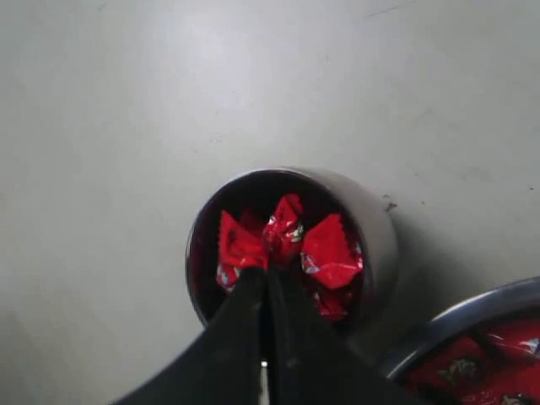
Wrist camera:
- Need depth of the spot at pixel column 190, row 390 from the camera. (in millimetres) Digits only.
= 61
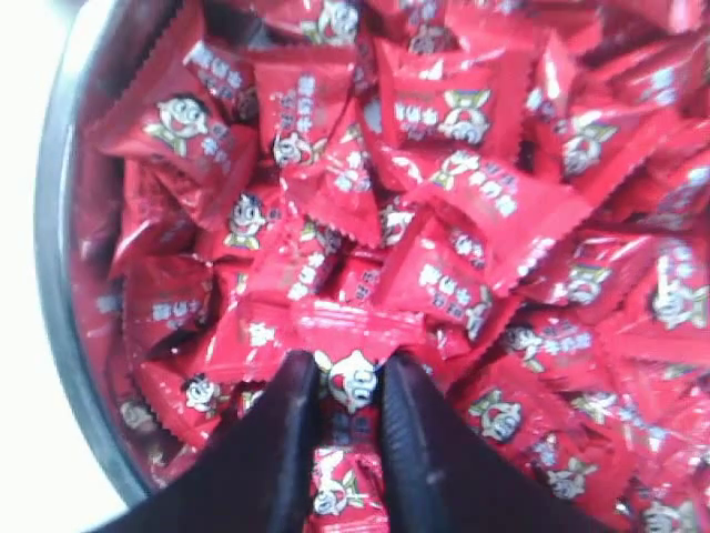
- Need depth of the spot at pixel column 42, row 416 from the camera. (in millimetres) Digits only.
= 188
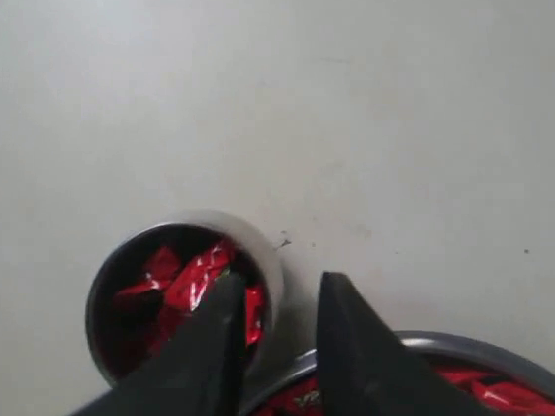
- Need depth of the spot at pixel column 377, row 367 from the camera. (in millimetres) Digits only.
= 78
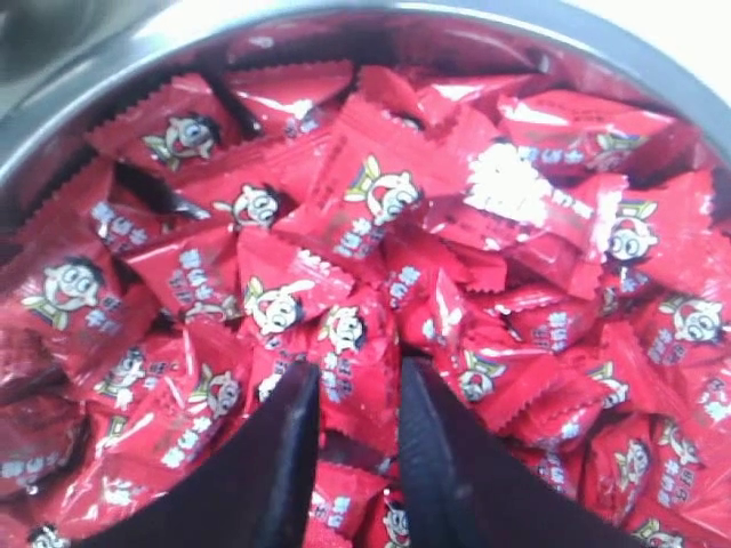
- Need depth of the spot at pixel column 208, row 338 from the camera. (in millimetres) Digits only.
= 149
